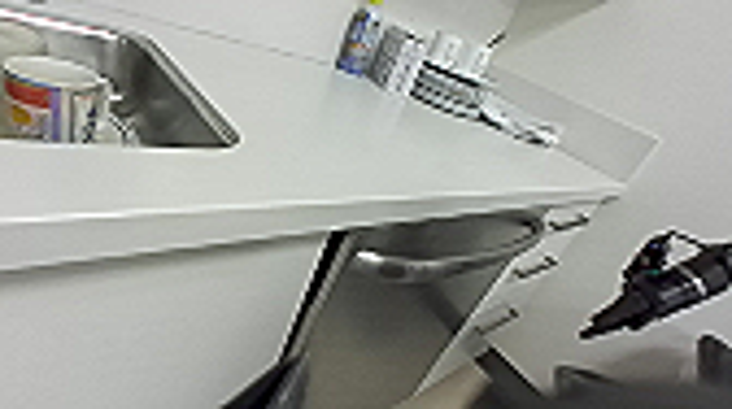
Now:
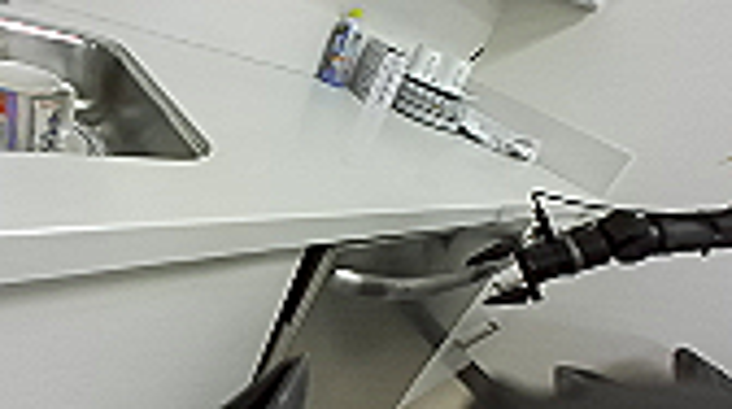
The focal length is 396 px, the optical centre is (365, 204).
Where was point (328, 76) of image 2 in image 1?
[346, 64]
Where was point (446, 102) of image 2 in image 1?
[466, 88]
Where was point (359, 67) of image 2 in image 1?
[377, 55]
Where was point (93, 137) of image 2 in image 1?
[127, 128]
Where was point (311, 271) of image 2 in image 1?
[334, 253]
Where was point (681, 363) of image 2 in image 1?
[706, 349]
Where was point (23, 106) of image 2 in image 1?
[65, 101]
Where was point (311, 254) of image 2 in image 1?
[334, 238]
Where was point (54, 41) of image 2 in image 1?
[88, 37]
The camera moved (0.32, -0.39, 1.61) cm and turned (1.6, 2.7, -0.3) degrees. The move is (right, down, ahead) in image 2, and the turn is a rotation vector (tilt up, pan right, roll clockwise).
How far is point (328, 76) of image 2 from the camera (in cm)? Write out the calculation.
Match in image 1: (346, 64)
Lens distortion: small
Corrected for the turn = (346, 64) rotated by (-1.6, -2.7, 0.3) degrees = (328, 76)
Parallax in x = 328 - 328 = 0 px, too small to triangulate
Depth by eye ≈ 108.3 cm
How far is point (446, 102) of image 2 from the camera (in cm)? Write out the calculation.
Match in image 1: (466, 88)
Lens distortion: small
Corrected for the turn = (466, 88) rotated by (-1.6, -2.7, 0.3) degrees = (446, 102)
Parallax in x = 446 - 446 = 0 px, too small to triangulate
Depth by eye ≈ 110.7 cm
